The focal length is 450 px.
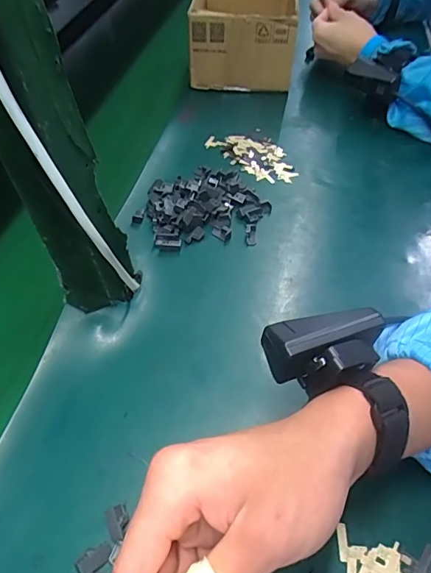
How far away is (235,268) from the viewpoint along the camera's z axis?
0.438m

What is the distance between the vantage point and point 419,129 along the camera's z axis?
0.554 m

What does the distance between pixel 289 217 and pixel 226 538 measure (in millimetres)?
357

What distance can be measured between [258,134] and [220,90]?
0.412 ft

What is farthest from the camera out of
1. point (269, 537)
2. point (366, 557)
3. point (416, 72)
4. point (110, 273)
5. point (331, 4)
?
point (331, 4)

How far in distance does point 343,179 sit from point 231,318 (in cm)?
23.7

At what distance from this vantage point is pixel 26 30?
0.817 feet

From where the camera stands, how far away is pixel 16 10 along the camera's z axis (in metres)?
0.240

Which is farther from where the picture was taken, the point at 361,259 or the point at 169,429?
the point at 361,259

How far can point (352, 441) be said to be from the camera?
21.5cm

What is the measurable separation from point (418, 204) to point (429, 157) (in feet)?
0.304

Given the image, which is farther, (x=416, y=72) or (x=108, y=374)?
(x=416, y=72)

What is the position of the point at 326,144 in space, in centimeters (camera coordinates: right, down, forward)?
(14.2, -18.1, 58.2)

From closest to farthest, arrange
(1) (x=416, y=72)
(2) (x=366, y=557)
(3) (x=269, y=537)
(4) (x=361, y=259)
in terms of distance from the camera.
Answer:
(3) (x=269, y=537), (2) (x=366, y=557), (4) (x=361, y=259), (1) (x=416, y=72)

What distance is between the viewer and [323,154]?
1.854ft

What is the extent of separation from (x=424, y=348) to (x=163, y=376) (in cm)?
19.4

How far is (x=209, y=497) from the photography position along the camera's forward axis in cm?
18.6

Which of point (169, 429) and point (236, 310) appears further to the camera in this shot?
point (236, 310)

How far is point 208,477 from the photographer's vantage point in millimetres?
187

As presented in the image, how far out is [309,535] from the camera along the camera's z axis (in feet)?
0.597

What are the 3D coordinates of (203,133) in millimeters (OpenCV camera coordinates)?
(-16, -203, 600)

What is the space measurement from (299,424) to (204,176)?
36.9 centimetres

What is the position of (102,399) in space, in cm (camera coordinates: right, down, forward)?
(-9.0, 9.0, 34.9)
